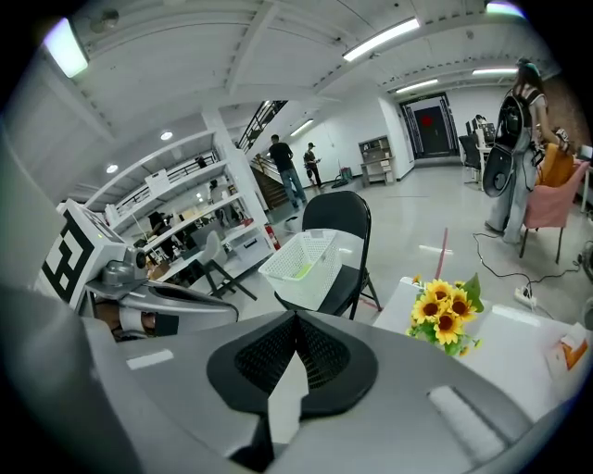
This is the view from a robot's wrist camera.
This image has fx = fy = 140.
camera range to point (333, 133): 373.4 centimeters.
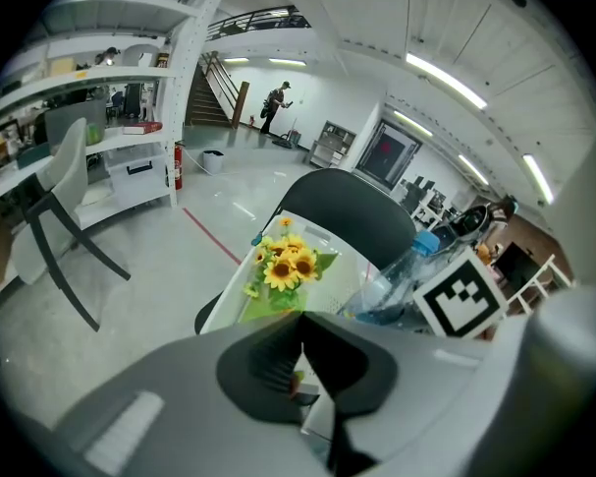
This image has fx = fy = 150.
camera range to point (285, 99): 329.9 centimeters.
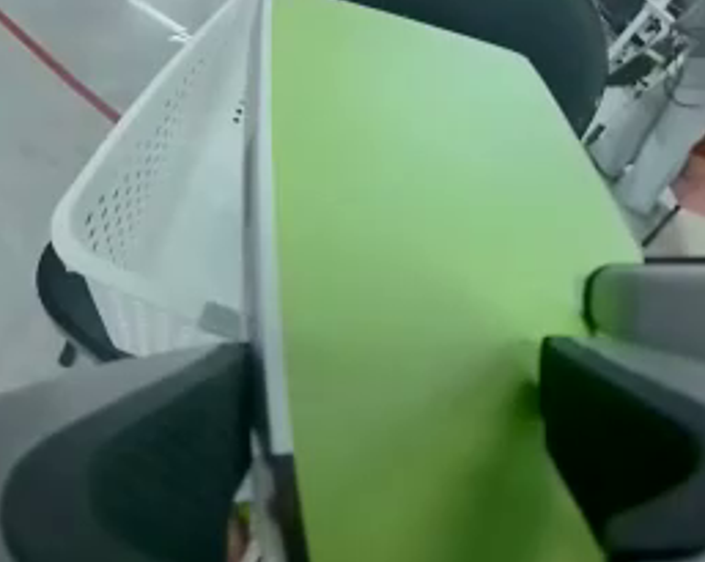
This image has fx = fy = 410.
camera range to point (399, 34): 13.0 centimeters.
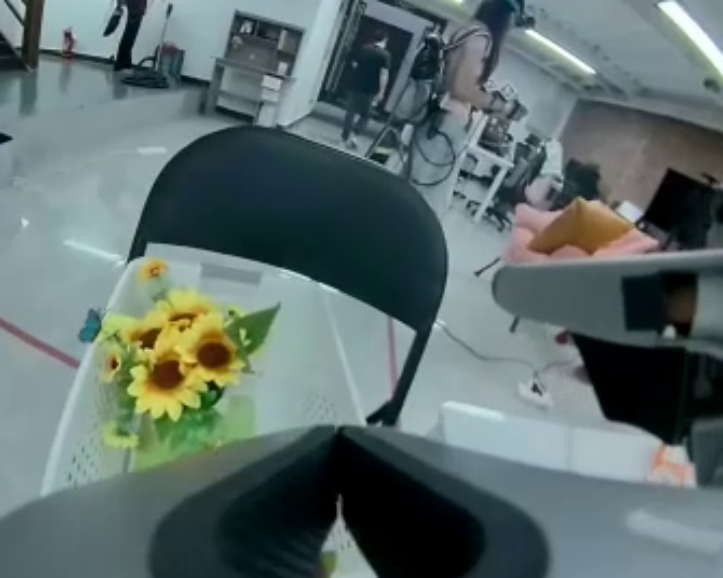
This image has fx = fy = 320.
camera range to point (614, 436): 72.4 centimeters.
